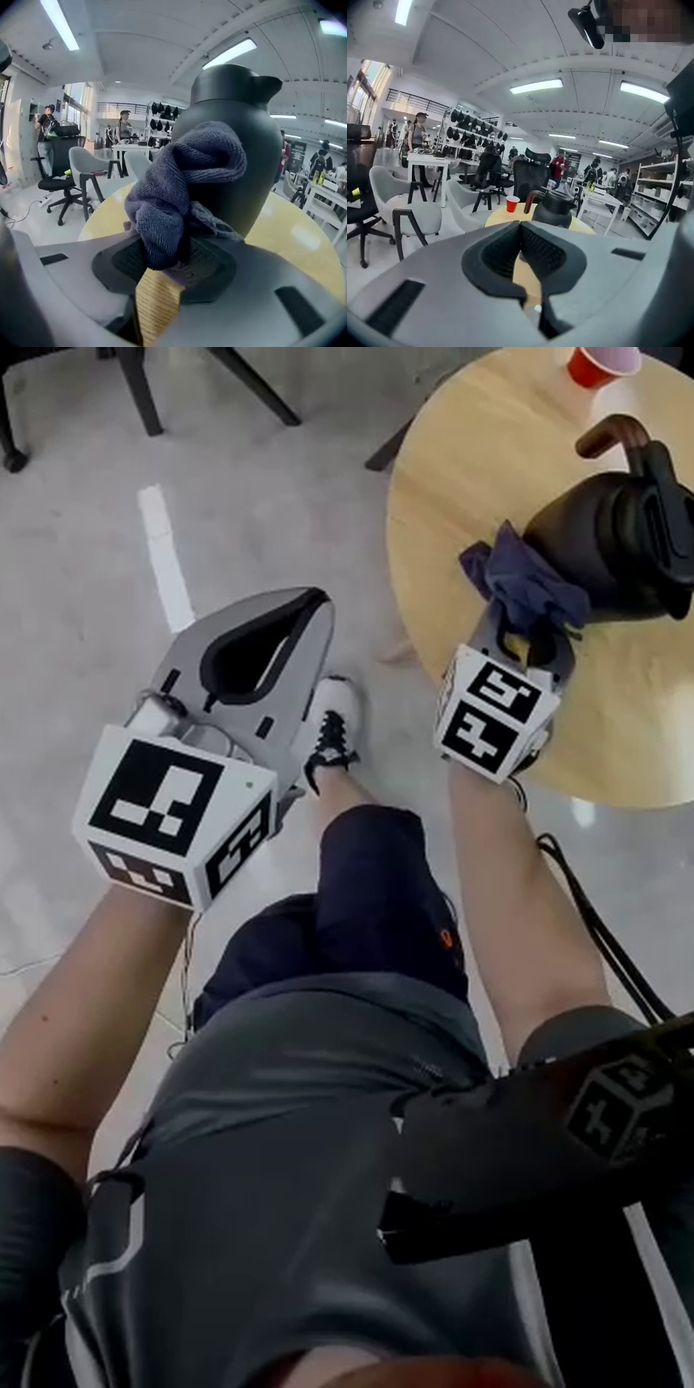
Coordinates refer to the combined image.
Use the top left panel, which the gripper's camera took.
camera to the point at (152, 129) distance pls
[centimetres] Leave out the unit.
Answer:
241.8
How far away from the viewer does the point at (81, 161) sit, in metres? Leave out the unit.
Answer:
0.718
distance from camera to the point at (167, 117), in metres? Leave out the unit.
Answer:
2.587
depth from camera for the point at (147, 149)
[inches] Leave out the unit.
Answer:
63.4
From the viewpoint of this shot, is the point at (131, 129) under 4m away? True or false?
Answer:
True
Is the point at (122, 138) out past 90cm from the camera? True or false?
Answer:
True
